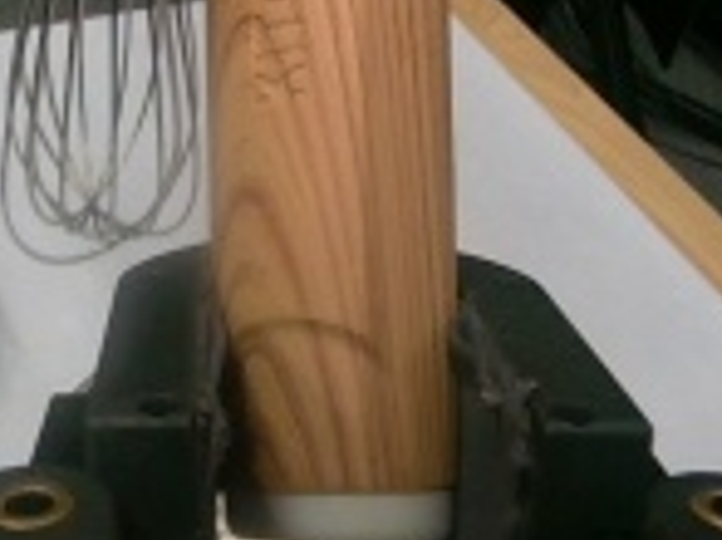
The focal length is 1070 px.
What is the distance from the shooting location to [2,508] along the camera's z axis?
0.069 meters

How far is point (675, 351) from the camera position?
476 millimetres

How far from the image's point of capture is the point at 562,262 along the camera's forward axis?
50.1 centimetres

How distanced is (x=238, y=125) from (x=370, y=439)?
30 mm

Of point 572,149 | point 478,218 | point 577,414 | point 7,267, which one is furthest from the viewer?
point 572,149

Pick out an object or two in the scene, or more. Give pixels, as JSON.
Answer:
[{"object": "small mesh strainer", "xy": [331, 95]}]

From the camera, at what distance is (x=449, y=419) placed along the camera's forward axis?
0.094m

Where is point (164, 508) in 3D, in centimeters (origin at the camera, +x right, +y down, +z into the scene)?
(-1.4, 1.7, 7.4)

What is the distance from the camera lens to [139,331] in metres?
0.087

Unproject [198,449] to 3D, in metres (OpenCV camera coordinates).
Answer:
(-0.012, 0.013, 0.075)

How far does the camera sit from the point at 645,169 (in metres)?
0.584

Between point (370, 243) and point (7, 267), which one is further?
point (7, 267)

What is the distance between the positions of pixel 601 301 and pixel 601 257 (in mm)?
28

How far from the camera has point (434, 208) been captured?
97 millimetres

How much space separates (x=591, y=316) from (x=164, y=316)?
0.407m

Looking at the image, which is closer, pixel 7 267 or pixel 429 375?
pixel 429 375

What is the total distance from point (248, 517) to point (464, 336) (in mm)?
25

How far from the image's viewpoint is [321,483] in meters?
0.091
